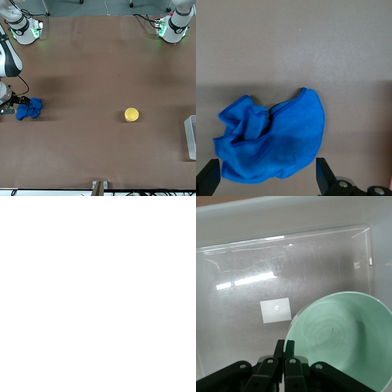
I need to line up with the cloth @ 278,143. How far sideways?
10mm to the right
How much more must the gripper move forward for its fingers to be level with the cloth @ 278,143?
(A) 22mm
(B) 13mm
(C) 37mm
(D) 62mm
(D)
